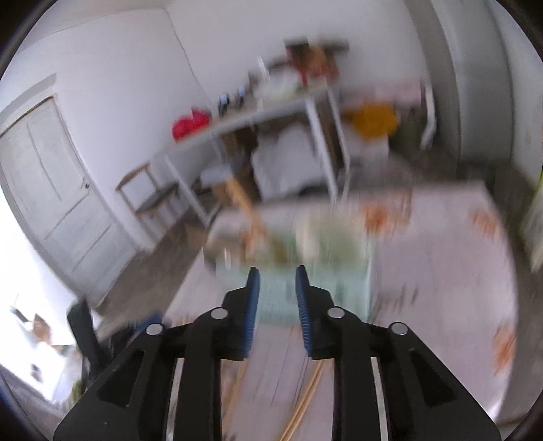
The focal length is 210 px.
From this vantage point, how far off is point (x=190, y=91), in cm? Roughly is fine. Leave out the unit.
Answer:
204
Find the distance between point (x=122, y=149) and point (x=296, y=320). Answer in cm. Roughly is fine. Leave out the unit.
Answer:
203
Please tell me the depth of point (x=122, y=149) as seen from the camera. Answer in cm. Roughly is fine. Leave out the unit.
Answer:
145
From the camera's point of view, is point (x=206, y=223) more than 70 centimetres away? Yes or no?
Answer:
Yes.
